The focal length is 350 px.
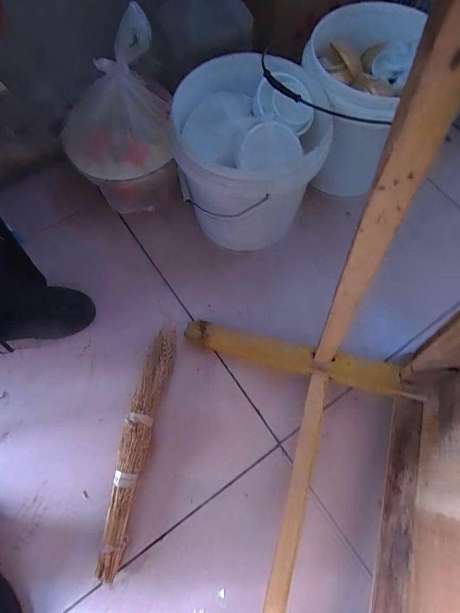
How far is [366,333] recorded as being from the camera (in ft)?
2.360

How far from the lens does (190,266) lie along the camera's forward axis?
2.254ft

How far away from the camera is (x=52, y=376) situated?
24.31 inches

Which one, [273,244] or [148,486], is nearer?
[148,486]

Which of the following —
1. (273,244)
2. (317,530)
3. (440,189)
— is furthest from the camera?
(273,244)

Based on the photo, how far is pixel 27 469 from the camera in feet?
1.833

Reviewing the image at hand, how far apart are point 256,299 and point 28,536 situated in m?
0.519

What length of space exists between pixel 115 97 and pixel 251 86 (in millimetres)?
239

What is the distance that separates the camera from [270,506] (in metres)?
0.538

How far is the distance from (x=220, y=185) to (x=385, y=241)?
300 millimetres

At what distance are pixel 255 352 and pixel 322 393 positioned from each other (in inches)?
4.88

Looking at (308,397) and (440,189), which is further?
(308,397)

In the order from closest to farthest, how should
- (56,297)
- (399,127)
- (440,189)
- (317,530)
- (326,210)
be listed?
1. (399,127)
2. (440,189)
3. (317,530)
4. (56,297)
5. (326,210)

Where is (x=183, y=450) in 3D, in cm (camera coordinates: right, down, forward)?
(-7.7, 23.8, 57.8)

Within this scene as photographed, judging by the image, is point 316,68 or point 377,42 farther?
point 377,42

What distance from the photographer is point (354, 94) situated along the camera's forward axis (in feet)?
1.772

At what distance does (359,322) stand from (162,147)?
20.05 inches

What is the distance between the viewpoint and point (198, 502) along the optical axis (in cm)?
54.2

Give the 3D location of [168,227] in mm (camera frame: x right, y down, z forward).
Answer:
(-127, -163, 720)

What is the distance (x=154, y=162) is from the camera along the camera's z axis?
0.634m

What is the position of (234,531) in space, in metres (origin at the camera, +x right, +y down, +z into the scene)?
(0.007, 0.340, 0.528)

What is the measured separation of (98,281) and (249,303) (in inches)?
11.63

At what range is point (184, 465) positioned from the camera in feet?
1.867
